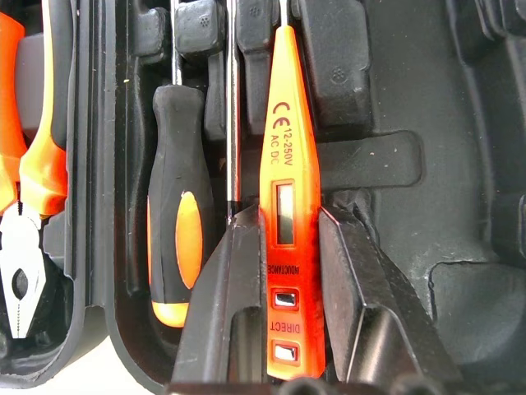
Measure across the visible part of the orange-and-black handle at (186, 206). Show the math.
True span ≈ 2.1 cm
Edge pixels: (148, 206), (213, 206)
Span in the image = 213 - 148 = 65 px
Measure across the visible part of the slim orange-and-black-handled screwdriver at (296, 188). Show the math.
True span ≈ 1.8 cm
Edge pixels: (260, 190), (320, 188)
Span in the image = sqrt((320 - 260)^2 + (190 - 188)^2) = 60 px
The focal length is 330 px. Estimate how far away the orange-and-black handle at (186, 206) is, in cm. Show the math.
Distance = focal length * true span / span in the image = 330 * 2.1 / 65 = 10.7 cm
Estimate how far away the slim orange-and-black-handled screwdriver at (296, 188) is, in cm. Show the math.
Distance = focal length * true span / span in the image = 330 * 1.8 / 60 = 9.9 cm
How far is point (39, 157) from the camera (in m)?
0.120
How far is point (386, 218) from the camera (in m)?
0.109
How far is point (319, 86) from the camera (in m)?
0.098
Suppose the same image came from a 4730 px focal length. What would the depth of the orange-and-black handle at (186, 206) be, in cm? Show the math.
Distance = focal length * true span / span in the image = 4730 * 2.1 / 65 = 152.8 cm
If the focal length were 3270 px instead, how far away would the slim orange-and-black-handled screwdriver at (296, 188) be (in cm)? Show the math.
Distance = focal length * true span / span in the image = 3270 * 1.8 / 60 = 98.1 cm
